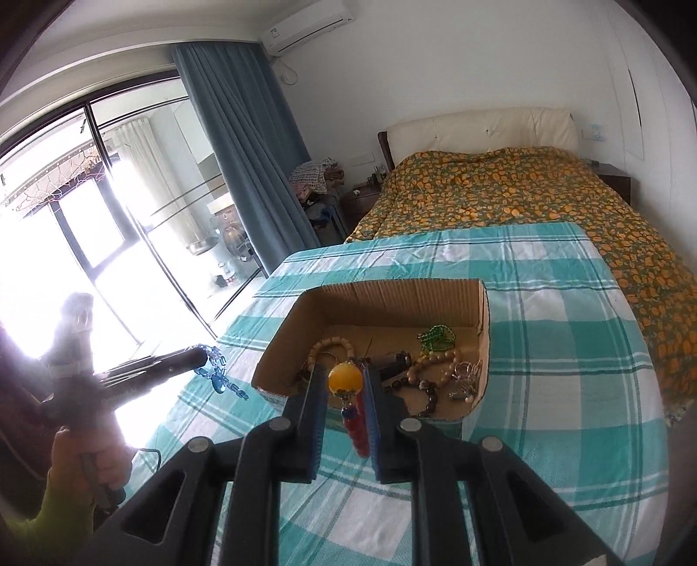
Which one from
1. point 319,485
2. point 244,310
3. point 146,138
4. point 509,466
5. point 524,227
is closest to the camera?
point 509,466

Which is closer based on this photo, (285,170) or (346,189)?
(285,170)

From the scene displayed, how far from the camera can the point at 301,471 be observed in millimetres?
64

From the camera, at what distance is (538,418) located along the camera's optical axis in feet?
0.743

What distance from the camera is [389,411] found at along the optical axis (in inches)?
3.38

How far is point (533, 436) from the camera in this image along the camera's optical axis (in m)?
0.214

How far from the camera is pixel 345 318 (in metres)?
0.471

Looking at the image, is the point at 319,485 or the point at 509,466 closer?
the point at 509,466

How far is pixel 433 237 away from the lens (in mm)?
632

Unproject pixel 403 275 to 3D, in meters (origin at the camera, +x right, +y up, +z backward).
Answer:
(0.125, 0.053, -0.547)

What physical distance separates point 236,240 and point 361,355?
239.4cm

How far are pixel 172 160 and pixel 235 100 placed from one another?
5.136 ft

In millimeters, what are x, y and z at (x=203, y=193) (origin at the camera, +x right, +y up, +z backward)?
(-1596, 1229, -2570)

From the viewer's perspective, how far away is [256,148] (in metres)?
1.650

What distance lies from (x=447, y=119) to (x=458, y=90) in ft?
1.051

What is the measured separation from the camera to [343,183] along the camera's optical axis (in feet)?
8.178

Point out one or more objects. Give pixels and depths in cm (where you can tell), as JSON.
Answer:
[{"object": "orange-patterned cover", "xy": [523, 191], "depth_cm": 125.7}, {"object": "curtain", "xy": [244, 152], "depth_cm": 158.2}, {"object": "cloth-covered table", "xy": [566, 348], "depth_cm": 27.0}, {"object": "red bead bracelet", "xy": [356, 427]}, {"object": "blue bead bracelet", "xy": [221, 376]}, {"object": "yellow bead", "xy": [346, 378], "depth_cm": 11.9}]

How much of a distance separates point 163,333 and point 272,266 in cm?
140.9
